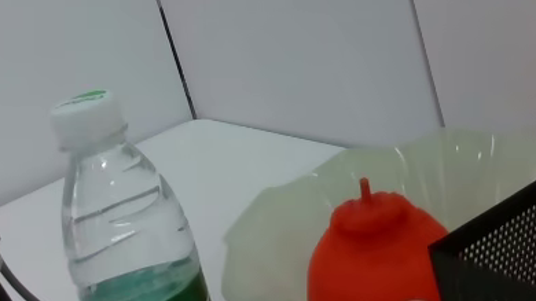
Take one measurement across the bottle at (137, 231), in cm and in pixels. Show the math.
Real size ≈ 5.9 cm
Opposite edges: (64, 253), (185, 217)
Apparent size = √((185 − 64)² + (253 − 217)²) = 126 px
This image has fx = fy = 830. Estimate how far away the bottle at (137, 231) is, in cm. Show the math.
Distance = focal length × real size ÷ apparent size = 830 × 5.9 ÷ 126 = 38.9 cm
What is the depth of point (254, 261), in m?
0.48
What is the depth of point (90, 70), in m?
0.92
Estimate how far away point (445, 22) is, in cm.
59.0
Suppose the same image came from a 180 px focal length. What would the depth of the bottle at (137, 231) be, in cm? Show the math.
Distance = focal length × real size ÷ apparent size = 180 × 5.9 ÷ 126 = 8.4 cm
